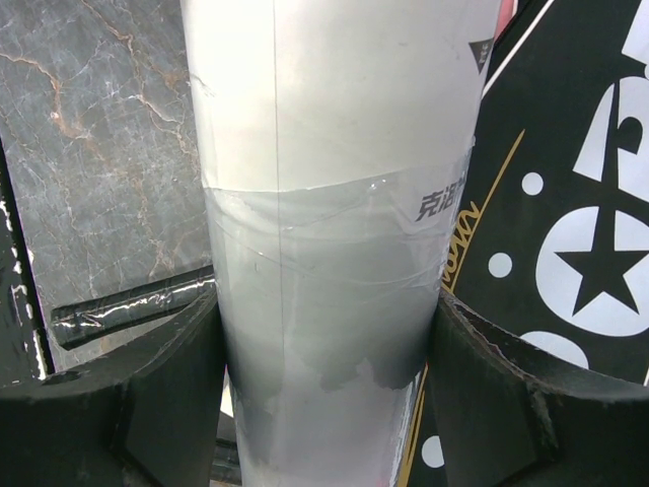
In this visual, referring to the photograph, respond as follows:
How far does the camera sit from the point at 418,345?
0.12 m

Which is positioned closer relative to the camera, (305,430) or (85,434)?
(85,434)

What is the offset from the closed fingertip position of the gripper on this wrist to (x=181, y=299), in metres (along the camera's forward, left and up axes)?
(0.145, 0.097, -0.020)

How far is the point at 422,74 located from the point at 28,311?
1.191ft

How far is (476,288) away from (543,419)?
0.26 m

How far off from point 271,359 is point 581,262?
11.38 inches

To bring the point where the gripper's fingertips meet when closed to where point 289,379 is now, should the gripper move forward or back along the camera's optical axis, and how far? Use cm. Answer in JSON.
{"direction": "back", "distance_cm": 3.9}

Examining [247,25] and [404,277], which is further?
[404,277]

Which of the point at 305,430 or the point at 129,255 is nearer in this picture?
the point at 305,430

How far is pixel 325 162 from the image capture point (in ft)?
0.26

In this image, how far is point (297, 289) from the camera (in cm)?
9.5

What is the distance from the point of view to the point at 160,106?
0.34m

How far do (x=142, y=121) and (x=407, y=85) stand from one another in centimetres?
31.8

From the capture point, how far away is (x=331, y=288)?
95mm

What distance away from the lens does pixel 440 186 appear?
90 millimetres

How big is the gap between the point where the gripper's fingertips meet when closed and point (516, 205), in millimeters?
216

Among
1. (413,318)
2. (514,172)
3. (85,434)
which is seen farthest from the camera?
(514,172)

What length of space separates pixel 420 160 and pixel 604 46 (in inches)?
12.27

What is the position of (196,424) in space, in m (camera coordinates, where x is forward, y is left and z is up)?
(0.104, 0.030, -0.043)

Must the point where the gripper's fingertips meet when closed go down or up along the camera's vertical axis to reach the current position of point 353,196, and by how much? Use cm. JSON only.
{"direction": "up", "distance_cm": 2.6}

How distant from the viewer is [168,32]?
1.136 feet

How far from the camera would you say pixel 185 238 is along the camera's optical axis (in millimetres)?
341

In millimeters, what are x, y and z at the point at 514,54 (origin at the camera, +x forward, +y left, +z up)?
(302, -133, 132)

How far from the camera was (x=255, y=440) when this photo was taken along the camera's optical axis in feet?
0.43

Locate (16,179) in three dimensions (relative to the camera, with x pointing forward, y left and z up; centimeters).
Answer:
(33.7, 23.5, 4.9)

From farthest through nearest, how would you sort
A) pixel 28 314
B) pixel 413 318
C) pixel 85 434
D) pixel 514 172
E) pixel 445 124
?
pixel 28 314 → pixel 514 172 → pixel 413 318 → pixel 445 124 → pixel 85 434

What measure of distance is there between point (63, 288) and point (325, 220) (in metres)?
0.32
